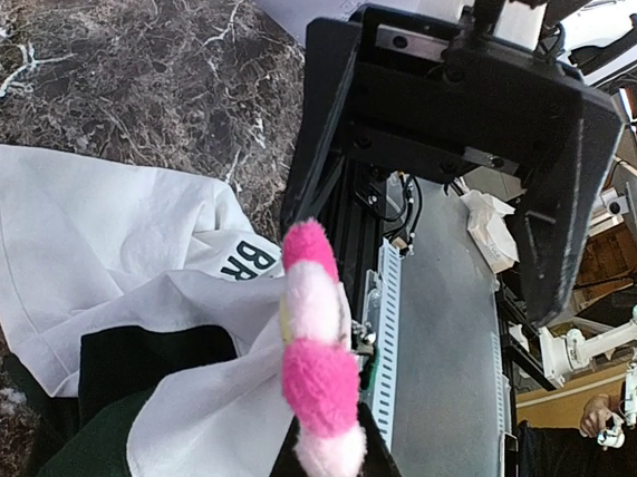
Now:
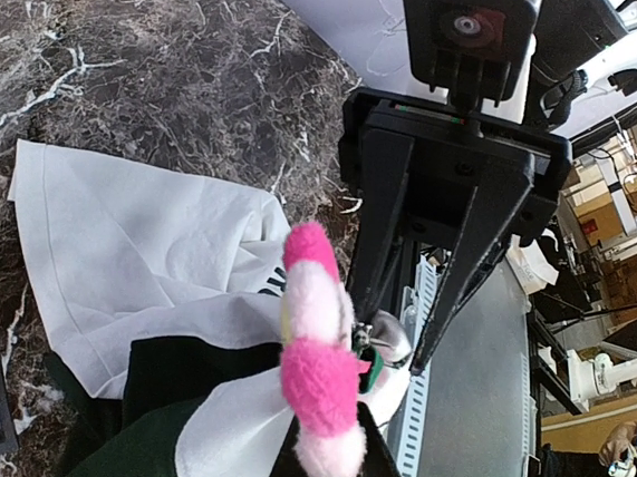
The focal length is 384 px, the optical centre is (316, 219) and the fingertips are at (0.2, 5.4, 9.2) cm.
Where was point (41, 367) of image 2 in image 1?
[2, 370]
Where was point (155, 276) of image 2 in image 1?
[109, 271]
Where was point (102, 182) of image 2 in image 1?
[52, 179]
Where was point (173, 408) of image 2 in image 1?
[123, 404]
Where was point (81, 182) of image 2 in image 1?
[32, 180]
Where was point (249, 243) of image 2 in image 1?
[202, 233]
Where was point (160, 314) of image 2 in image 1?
[107, 307]
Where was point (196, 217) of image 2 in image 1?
[149, 210]
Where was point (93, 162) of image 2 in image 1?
[43, 159]
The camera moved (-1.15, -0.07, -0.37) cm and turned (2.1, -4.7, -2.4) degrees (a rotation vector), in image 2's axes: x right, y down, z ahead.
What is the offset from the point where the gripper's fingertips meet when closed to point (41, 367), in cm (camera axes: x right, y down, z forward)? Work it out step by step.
Same point in image 1: (2, 370)
Lens distortion: too large to triangulate
Depth by eye ≈ 17.6 cm
Right of the camera ≈ -16.4 cm
Down from the camera ≈ 8.8 cm
From the fingertips = (right, down, depth) - fingertips = (-16.4, 8.8, 17.6) - (0.2, 5.4, 9.2) = (-16.6, 3.4, 8.4) cm
Between the fingers? no
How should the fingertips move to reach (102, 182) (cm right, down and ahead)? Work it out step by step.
Same point in image 1: (52, 179)
Lens distortion: too large to triangulate
Depth by eye ≈ 23.7 cm
Right of the camera ≈ -14.9 cm
Down from the camera ≈ -2.6 cm
From the fingertips = (right, down, depth) - fingertips = (-14.9, -2.6, 23.7) - (0.2, 5.4, 9.2) = (-15.1, -8.0, 14.5) cm
Between the fingers? no
